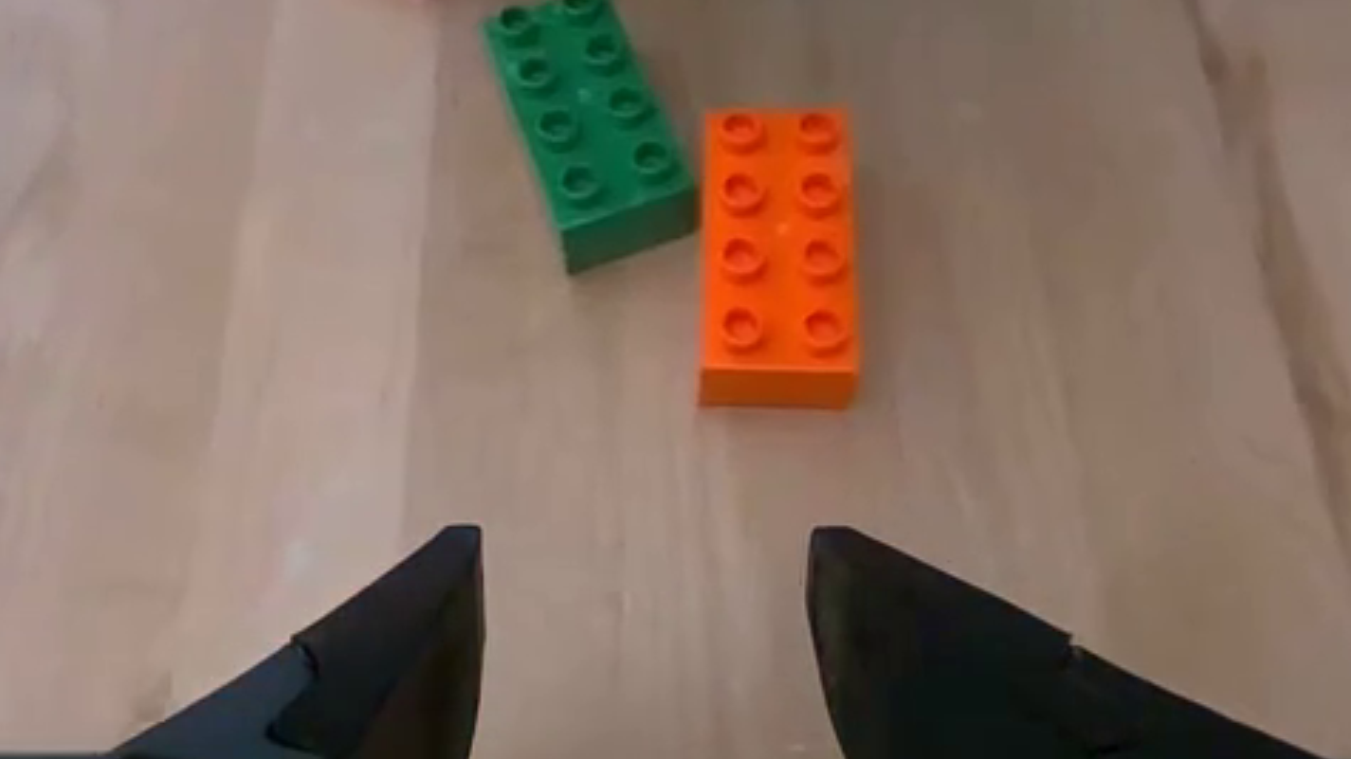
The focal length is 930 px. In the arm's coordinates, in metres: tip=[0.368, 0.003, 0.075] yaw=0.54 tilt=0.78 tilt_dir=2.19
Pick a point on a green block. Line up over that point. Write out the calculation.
Green block: at (590, 123)
Where the gripper would land: (641, 686)
Error right in the image ~ -0.008 m
Error up in the image ~ 0.119 m
Image right, in the arm's axes = (cos(yaw), sin(yaw)) = (cos(0.54), sin(0.54)) = (0.858, 0.514)
Image up, in the arm's axes = (-sin(yaw), cos(yaw)) = (-0.514, 0.858)
Move = error right * image right + error up * image up = -0.008 * (0.858, 0.514) + 0.119 * (-0.514, 0.858) = (-0.068, 0.098) m
New position = tip + move = (0.368, 0.003) + (-0.068, 0.098) = (0.300, 0.101) m
Length of the move = sqrt((-0.068)**2 + 0.098**2) = 0.119 m
Lined up to begin with (within 0.02 m)? 0.119 >= 0.02, so no
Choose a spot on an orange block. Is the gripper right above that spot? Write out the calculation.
Orange block: at (783, 251)
Where the gripper would land: (641, 686)
Error right in the image ~ 0.032 m
Error up in the image ~ 0.084 m
Image right, in the arm's axes = (cos(yaw), sin(yaw)) = (cos(0.54), sin(0.54)) = (0.858, 0.514)
Image up, in the arm's axes = (-sin(yaw), cos(yaw)) = (-0.514, 0.858)
Move = error right * image right + error up * image up = 0.032 * (0.858, 0.514) + 0.084 * (-0.514, 0.858) = (-0.016, 0.089) m
New position = tip + move = (0.368, 0.003) + (-0.016, 0.089) = (0.352, 0.092) m
Length of the move = sqrt((-0.016)**2 + 0.089**2) = 0.090 m
Lined up (within 0.02 m)? 0.090 >= 0.02, so no
